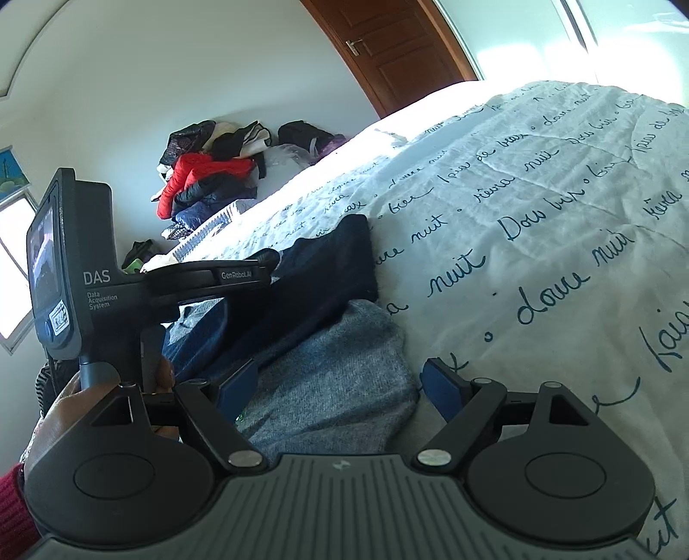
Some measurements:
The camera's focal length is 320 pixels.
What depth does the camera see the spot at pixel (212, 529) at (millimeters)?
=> 36
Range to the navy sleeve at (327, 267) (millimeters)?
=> 293
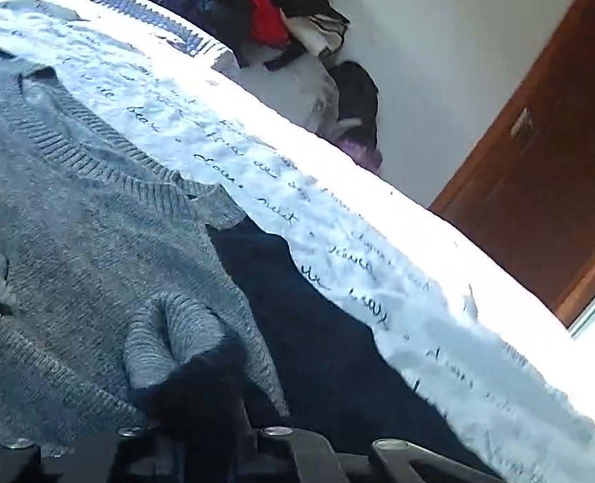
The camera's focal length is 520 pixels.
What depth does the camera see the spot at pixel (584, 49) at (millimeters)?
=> 2149
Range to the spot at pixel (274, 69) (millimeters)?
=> 1990
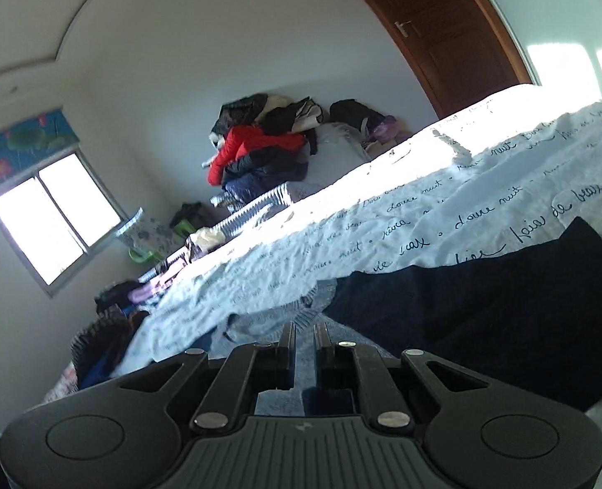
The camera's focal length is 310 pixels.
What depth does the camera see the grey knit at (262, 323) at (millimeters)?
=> 390
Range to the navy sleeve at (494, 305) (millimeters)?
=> 192
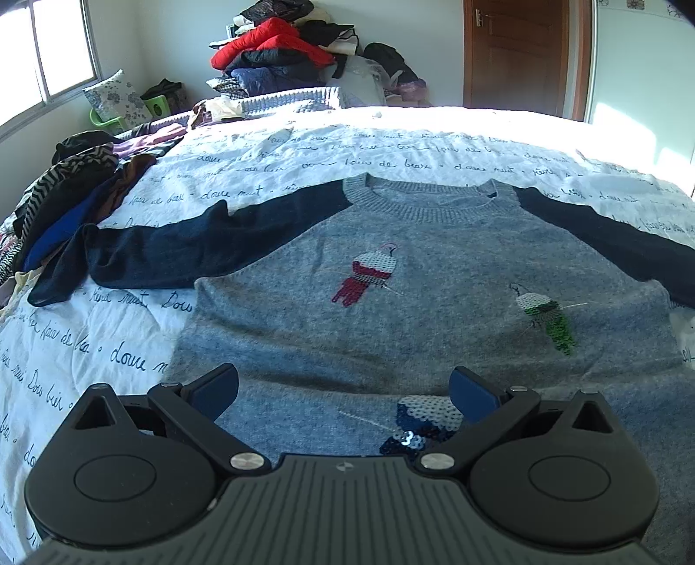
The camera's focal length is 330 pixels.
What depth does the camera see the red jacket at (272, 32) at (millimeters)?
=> 1318
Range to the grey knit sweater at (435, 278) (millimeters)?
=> 258
